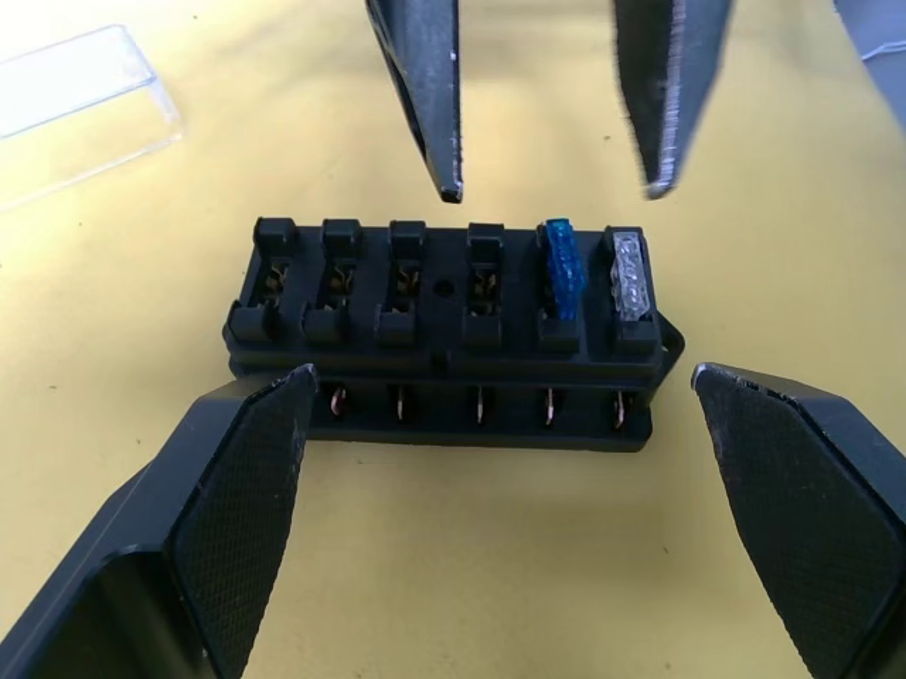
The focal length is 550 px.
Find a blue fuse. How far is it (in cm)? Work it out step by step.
Position in the image: (564, 262)
Edge pixels: (555, 219), (576, 318)
Size in pixels = √((576 - 555)² + (318 - 219)²) = 101 px
True size ≈ 2.2 cm
Distance from the camera = focal length × true size / size in pixels = 550 × 2.2 / 101 = 12.0 cm
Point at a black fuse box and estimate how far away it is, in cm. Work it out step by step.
Position in the image: (432, 333)
Edge pixels: (225, 326), (682, 341)
Size in pixels = √((682 - 225)² + (341 - 326)²) = 457 px
True size ≈ 10.3 cm
Distance from the camera = focal length × true size / size in pixels = 550 × 10.3 / 457 = 12.4 cm
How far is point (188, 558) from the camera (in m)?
0.059
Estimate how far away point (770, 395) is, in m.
0.078
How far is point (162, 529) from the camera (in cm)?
5.7
